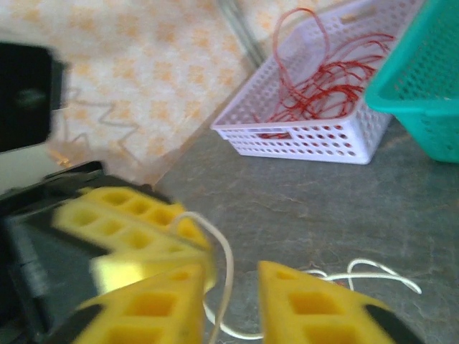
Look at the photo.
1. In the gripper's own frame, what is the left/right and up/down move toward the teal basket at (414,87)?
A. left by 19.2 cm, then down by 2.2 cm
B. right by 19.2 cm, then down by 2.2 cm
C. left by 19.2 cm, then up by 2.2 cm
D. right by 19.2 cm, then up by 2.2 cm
D
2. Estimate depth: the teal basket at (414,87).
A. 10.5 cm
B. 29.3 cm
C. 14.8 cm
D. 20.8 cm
B
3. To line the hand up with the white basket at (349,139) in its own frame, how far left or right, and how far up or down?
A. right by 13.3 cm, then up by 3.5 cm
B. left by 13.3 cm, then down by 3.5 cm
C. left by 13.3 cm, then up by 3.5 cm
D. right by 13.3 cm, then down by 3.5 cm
D
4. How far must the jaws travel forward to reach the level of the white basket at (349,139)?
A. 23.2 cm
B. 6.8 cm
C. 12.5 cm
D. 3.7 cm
A
